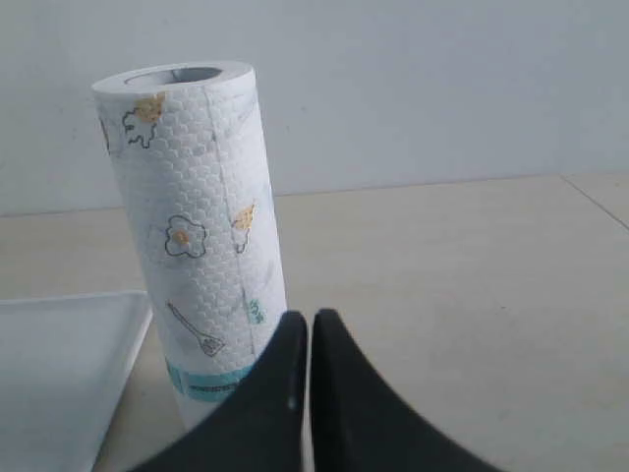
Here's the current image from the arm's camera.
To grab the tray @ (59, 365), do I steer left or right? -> Confirmed: left.
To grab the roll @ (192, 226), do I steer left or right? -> Confirmed: left.
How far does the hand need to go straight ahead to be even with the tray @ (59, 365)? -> About 247 mm.
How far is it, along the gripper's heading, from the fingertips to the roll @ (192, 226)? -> 125 mm more.
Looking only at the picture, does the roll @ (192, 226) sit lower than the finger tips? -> No.
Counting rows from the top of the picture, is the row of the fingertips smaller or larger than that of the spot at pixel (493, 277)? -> The row number is larger for the fingertips.
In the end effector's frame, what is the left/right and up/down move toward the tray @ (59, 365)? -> The gripper should go 213 mm to the left and 194 mm down.
